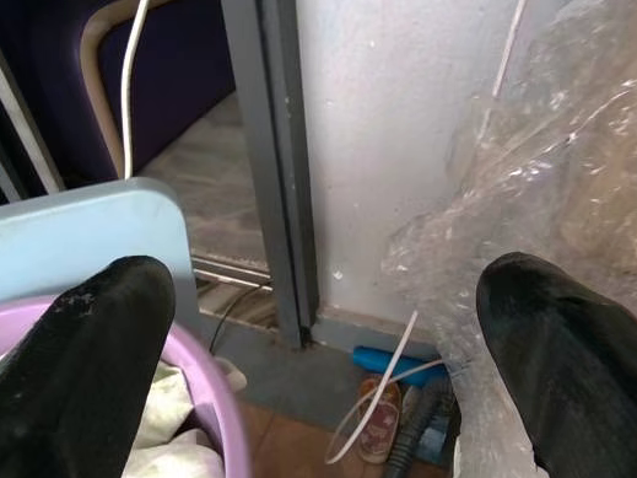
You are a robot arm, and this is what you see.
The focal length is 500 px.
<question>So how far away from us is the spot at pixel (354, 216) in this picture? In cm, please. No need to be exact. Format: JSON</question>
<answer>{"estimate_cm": 88}</answer>
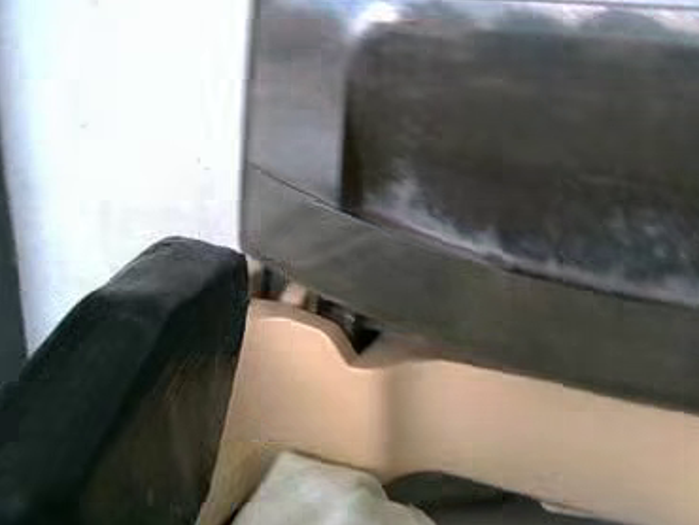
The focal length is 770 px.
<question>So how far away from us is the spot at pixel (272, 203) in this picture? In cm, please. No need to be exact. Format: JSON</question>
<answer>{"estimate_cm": 37}</answer>
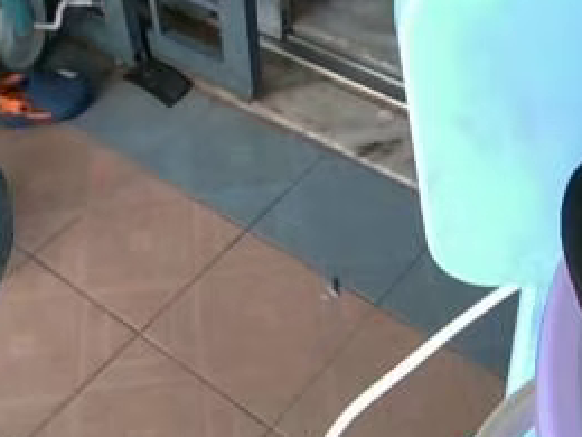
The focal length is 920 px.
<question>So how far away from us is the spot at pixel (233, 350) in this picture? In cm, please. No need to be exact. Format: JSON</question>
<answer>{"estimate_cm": 101}</answer>
